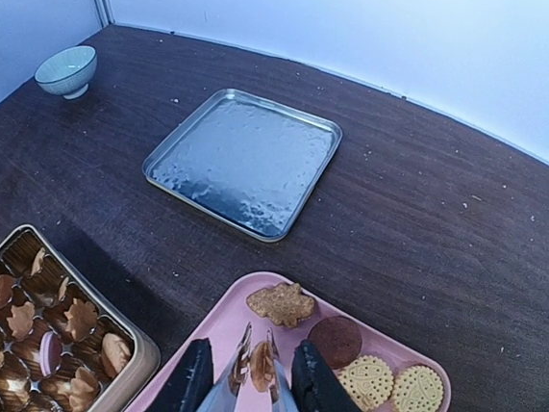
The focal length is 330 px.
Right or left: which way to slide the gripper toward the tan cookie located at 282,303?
The tan cookie located at 282,303? right.
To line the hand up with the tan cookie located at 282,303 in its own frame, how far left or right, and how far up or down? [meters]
The gripper should go 0.027 metres right and 0.111 metres down.
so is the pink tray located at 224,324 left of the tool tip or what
Yes
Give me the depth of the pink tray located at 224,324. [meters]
The depth is 0.258 metres.
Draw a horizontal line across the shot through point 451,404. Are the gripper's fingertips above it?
Yes.
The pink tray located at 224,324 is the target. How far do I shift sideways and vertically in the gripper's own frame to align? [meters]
To center the pink tray located at 224,324 on the tool axis, the gripper moves 0.021 metres left and 0.130 metres down.
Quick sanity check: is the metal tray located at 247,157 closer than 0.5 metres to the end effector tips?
Yes
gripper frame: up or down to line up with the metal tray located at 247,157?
Move the gripper down.
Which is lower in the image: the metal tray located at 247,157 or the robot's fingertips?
In the image, the robot's fingertips appear lower than the metal tray located at 247,157.
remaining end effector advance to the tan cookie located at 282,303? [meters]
About 0.131 metres along the axis.
